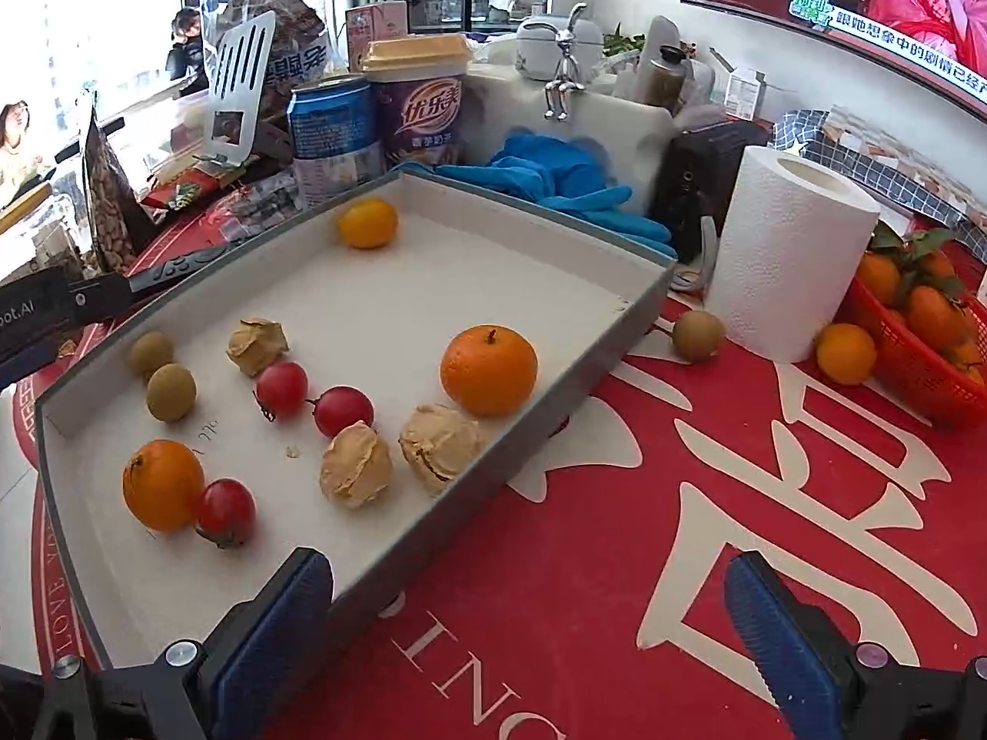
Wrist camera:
<question>gripper aperture needed for the longan? Use cm.</question>
<answer>2.5</answer>
<question>Distance of the longan from the lens? Use cm.</question>
<answer>21.4</answer>
<question>So how far away from us is the orange in this picture? Use cm.</question>
<answer>20.8</answer>
<question>How much distance lies between the longan @ (698,335) and the orange @ (846,353), point to point? Use cm.</question>
<answer>8.7</answer>
